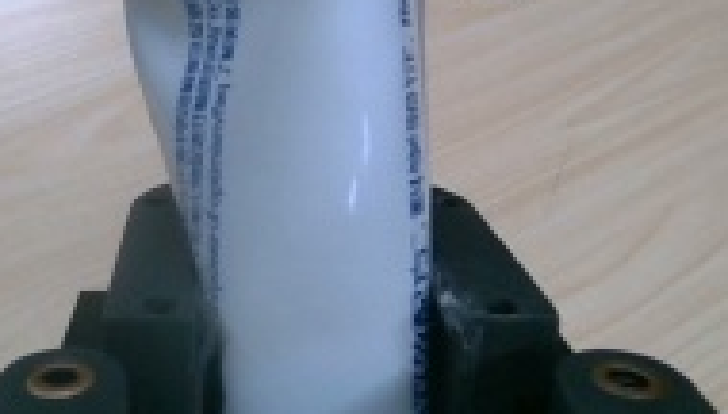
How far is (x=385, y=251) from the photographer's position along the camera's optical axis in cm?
8.2

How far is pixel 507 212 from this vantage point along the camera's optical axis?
1.008 ft

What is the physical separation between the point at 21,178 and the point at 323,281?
0.665 feet

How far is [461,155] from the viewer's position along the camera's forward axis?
0.318 meters

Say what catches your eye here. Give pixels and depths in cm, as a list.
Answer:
- white tube (304, 120): 7.8 cm

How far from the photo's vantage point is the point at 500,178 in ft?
1.037

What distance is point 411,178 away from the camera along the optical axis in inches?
3.28

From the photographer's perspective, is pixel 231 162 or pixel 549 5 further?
pixel 549 5

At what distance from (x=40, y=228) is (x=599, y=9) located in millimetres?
273

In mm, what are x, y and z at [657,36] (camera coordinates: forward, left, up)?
(399, -128, 76)

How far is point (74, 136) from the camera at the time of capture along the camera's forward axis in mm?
268

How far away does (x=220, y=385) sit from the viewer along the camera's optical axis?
0.265ft

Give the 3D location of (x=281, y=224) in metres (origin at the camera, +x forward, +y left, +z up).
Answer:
(0.079, 0.008, -0.002)

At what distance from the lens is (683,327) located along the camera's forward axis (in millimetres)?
300

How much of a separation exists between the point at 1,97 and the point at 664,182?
0.248 m

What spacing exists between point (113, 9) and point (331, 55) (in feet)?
0.834

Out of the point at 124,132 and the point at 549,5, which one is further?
the point at 549,5
